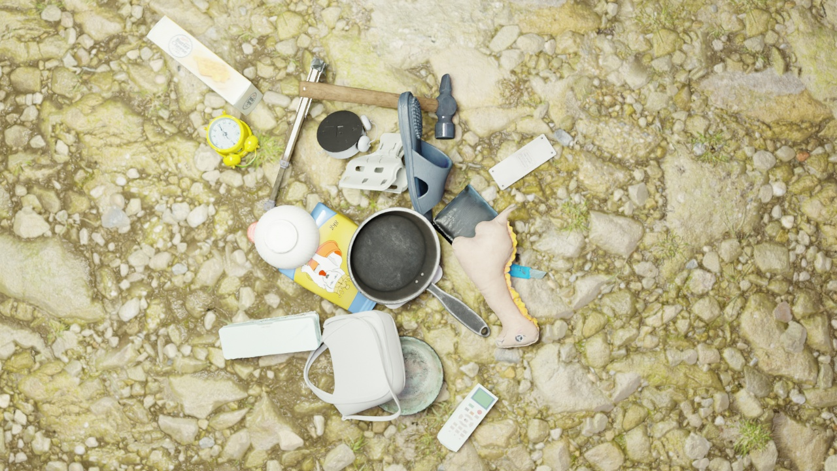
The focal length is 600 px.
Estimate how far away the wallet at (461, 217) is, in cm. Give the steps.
Endpoints: (443, 237), (484, 198)
Physical span ≈ 11.3 cm
Span in pixels = √((484 − 443)² + (237 − 198)²) = 57 px
Distance = focal length × physical span ÷ span in pixels = 600 × 11.3 ÷ 57 = 118.9 cm
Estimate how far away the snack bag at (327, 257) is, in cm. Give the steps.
Endpoints: (281, 269), (358, 312)
Physical span ≈ 17.3 cm
Span in pixels = √((358 − 281)² + (312 − 269)²) = 88 px
Distance = focal length × physical span ÷ span in pixels = 600 × 17.3 ÷ 88 = 118.0 cm
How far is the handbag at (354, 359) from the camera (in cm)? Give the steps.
Endpoints: (365, 311), (365, 421)
Physical span ≈ 21.1 cm
Span in pixels = 421 − 311 = 110 px
Distance = focal length × physical span ÷ span in pixels = 600 × 21.1 ÷ 110 = 115.1 cm
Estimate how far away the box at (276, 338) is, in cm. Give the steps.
Endpoints: (220, 344), (320, 329)
Physical span ≈ 19.8 cm
Span in pixels = √((320 − 220)² + (344 − 329)²) = 101 px
Distance = focal length × physical span ÷ span in pixels = 600 × 19.8 ÷ 101 = 117.6 cm
